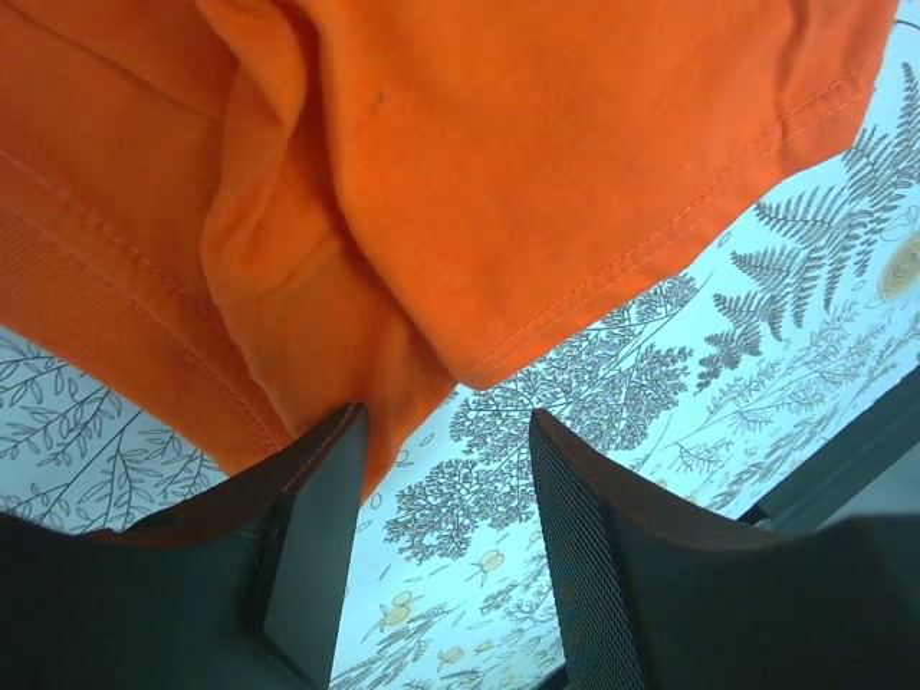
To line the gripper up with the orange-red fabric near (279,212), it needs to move 3.3cm left.
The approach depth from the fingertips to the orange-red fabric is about 1.2cm.
